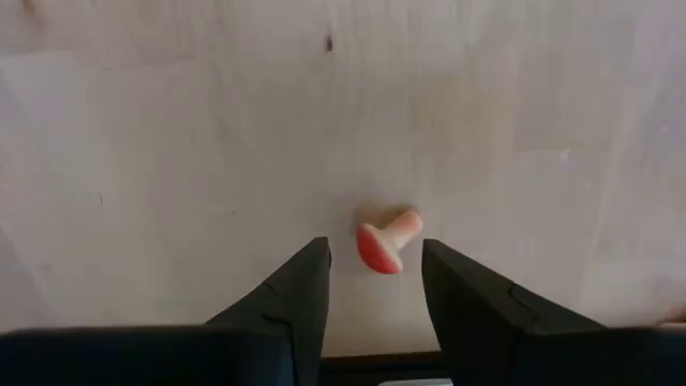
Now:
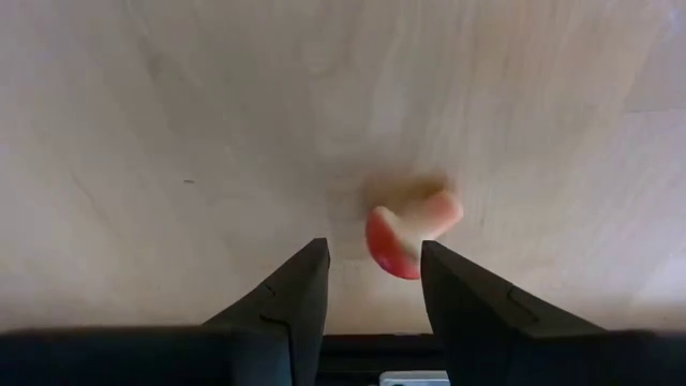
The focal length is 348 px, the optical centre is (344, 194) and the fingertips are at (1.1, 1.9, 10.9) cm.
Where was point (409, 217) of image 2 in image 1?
[386, 231]
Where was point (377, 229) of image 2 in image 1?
[365, 238]
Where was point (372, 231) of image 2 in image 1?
[361, 240]
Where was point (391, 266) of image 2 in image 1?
[379, 266]
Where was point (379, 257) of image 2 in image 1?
[369, 260]
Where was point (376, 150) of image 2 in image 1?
[360, 183]
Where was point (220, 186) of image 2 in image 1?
[250, 213]
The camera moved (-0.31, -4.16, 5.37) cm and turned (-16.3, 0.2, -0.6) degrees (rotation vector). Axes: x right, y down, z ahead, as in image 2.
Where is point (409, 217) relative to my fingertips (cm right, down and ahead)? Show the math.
In image 1: (386, 231)
Lens distortion: small
Corrected for the turn = (386, 231) rotated by (16.3, -0.2, 0.6) degrees = (385, 132)
Shift in y = 132 − 217 = -85 px
Pixels from centre = 132 − 194 = -62 px
Depth = (focal length × move down − pixels from centre × move ahead) ÷ shift = (348 × (-4.16) − (-62) × 5.37) ÷ (-85) = (-1447.68 − (-332.94)) ÷ (-85) = -1114.74 ÷ (-85) = 13.1 cm
Right of the camera = (x − centre x) × depth ÷ focal length = (409 − 344) × 13.1 ÷ 348 = 2.4 cm
Down from the camera = (y − centre y) × depth ÷ focal length = (217 − 194) × 13.1 ÷ 348 = 0.9 cm
From the fingertips = (right, down, depth) − fingertips = (2.4, 0.9, 13.1) − (1.1, 1.9, 10.9) = (1.3, -1.0, 2.2) cm
Between the fingers? no
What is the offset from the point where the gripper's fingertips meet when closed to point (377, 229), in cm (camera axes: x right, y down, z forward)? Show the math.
In image 1: (365, 238)
Lens distortion: small
Corrected for the turn = (365, 238) rotated by (16.3, -0.2, 0.6) degrees = (364, 139)
Shift in y = 139 − 229 = -90 px
Pixels from centre = 139 − 194 = -55 px
Depth = (focal length × move down − pixels from centre × move ahead) ÷ shift = (348 × (-4.16) − (-55) × 5.37) ÷ (-90) = (-1447.68 − (-295.35)) ÷ (-90) = -1152.33 ÷ (-90) = 12.8 cm
Right of the camera = (x − centre x) × depth ÷ focal length = (377 − 344) × 12.8 ÷ 348 = 1.2 cm
Down from the camera = (y − centre y) × depth ÷ focal length = (229 − 194) × 12.8 ÷ 348 = 1.3 cm
From the fingertips = (right, down, depth) − fingertips = (1.2, 1.3, 12.8) − (1.1, 1.9, 10.9) = (0.1, -0.6, 1.9) cm
Between the fingers? no
